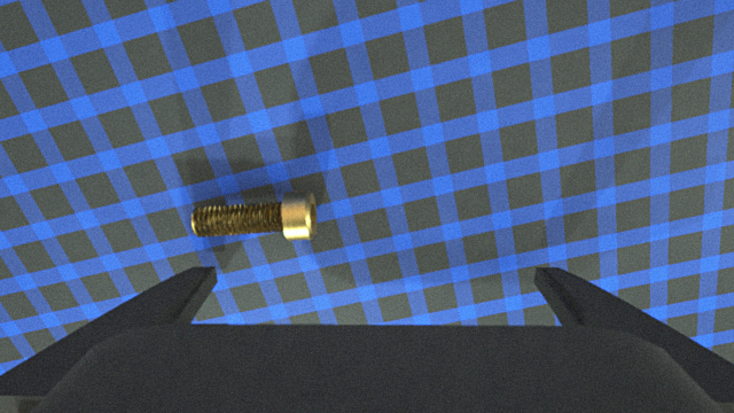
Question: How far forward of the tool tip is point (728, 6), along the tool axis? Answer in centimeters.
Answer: 0.5 centimetres

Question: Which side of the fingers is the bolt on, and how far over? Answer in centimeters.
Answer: left by 2.8 centimetres

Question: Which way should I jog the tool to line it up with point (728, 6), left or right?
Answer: right

